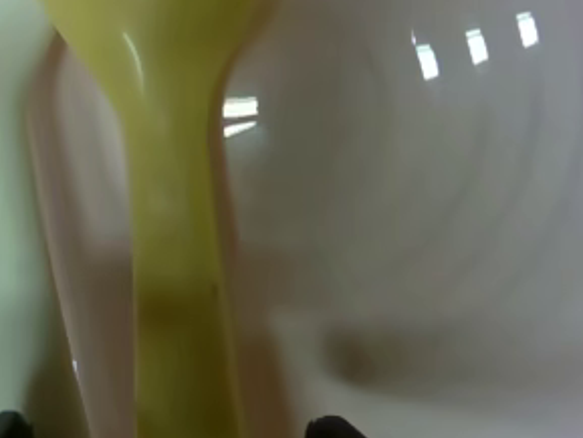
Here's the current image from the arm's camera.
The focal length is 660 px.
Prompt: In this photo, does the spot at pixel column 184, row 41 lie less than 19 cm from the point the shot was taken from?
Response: yep

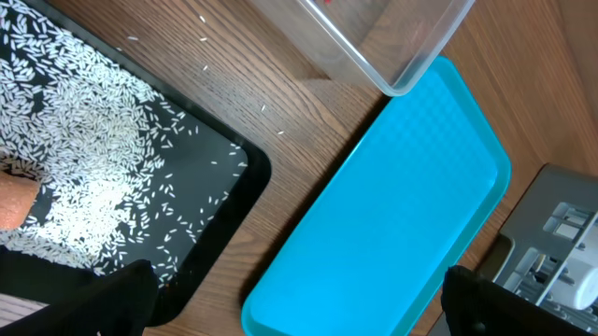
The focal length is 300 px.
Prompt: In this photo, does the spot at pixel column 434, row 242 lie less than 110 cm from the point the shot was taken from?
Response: yep

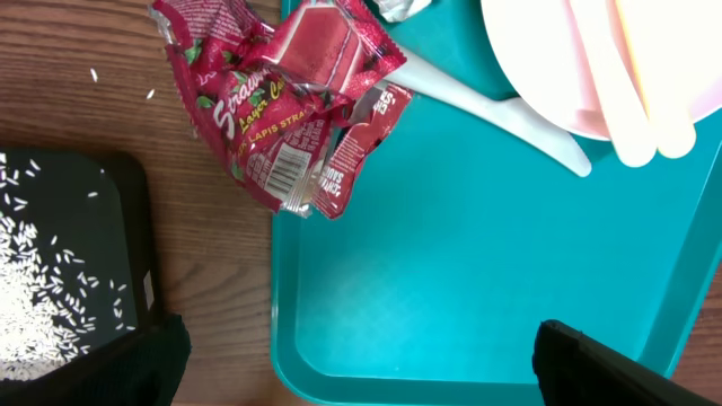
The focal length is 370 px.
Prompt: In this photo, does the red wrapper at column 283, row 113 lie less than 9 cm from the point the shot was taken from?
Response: nope

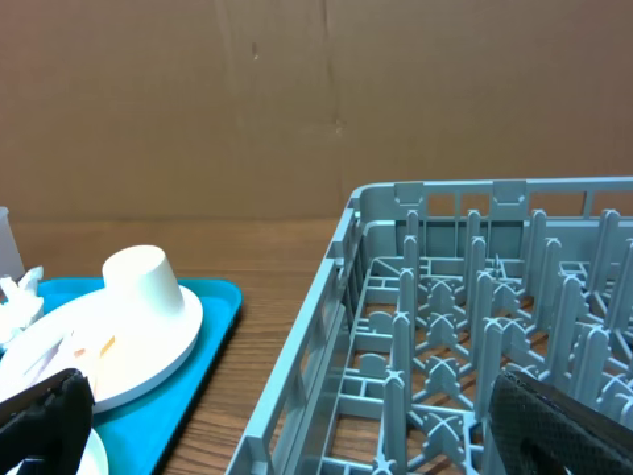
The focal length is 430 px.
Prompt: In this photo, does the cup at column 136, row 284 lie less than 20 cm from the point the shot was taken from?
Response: nope

